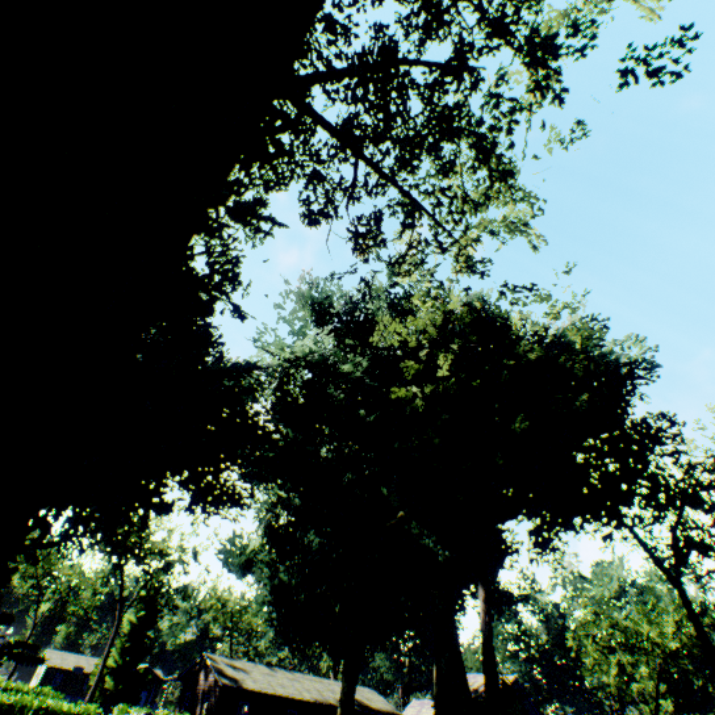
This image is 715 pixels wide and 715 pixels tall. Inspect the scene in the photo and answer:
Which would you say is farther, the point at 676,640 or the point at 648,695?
the point at 648,695

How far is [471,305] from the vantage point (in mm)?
33259

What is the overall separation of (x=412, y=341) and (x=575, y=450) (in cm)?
1399

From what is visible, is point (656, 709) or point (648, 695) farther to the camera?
point (648, 695)

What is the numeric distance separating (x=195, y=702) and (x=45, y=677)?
5376 cm

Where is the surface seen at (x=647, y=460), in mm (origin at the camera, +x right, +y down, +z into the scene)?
(20139, 7043, 29991)

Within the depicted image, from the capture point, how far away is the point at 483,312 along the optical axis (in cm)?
3446

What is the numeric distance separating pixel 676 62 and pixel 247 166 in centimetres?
810

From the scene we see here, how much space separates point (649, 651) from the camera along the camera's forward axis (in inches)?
2247

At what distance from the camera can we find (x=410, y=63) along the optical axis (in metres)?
8.66

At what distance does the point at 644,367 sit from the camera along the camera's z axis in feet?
94.6

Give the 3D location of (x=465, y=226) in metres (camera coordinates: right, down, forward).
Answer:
(2.23, -2.72, 8.54)

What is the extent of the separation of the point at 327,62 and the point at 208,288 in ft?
19.0

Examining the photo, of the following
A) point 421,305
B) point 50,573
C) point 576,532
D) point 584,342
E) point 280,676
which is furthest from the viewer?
point 50,573

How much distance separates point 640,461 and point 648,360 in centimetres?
686

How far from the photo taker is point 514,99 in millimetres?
7146

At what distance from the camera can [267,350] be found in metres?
30.3

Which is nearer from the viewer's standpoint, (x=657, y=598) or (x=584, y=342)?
(x=584, y=342)

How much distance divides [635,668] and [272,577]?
84681mm

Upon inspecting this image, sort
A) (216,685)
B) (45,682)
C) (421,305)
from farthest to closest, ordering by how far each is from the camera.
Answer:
(45,682), (216,685), (421,305)

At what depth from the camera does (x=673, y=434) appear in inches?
1093

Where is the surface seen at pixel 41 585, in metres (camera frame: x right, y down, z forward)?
(-49.90, 35.70, 68.14)

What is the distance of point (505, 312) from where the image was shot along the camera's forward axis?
25939mm
